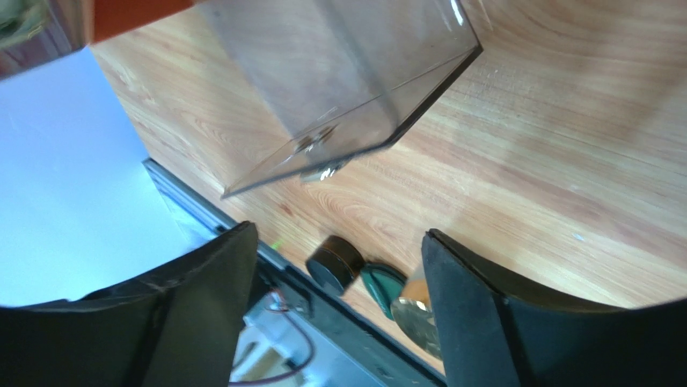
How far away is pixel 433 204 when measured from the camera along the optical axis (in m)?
0.203

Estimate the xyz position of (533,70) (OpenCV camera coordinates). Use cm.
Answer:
(7.1, -4.4, 12.5)

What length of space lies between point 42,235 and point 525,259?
0.681 metres

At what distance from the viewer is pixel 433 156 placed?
0.594 ft

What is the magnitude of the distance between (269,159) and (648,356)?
268mm

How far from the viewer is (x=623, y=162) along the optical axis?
0.124 m

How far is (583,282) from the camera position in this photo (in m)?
0.167

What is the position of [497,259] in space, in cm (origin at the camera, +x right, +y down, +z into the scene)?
(9.0, 3.8, 19.6)

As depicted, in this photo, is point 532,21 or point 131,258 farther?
point 131,258

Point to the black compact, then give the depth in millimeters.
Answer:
(335, 262), 291 millimeters

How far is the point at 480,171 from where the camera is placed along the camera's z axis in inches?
6.58

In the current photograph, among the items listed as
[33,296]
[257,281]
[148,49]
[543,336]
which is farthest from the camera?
[33,296]

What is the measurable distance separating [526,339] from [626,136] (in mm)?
97

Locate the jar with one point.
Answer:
(416, 319)

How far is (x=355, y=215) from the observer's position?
0.269m

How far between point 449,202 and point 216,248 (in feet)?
0.432

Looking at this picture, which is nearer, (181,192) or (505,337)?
(505,337)

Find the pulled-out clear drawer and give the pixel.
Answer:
(355, 81)

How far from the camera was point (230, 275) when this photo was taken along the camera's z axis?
11.6 centimetres

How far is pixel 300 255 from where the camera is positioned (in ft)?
1.325

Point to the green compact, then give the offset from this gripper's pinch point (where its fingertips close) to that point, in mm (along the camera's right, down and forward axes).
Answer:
(382,286), offset (37, 59, 132)
